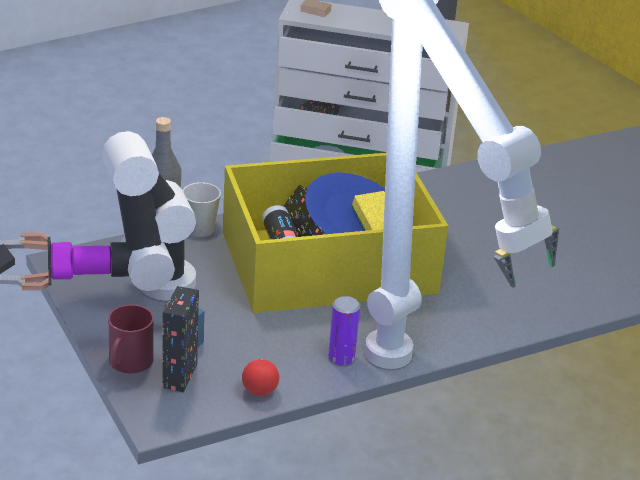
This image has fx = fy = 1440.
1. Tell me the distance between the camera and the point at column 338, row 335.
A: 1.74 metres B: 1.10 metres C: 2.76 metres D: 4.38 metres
C
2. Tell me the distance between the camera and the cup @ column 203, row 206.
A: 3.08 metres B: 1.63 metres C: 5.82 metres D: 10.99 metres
A
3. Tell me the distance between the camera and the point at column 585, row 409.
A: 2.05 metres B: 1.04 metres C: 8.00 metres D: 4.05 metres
D
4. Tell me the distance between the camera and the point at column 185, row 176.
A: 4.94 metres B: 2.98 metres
A
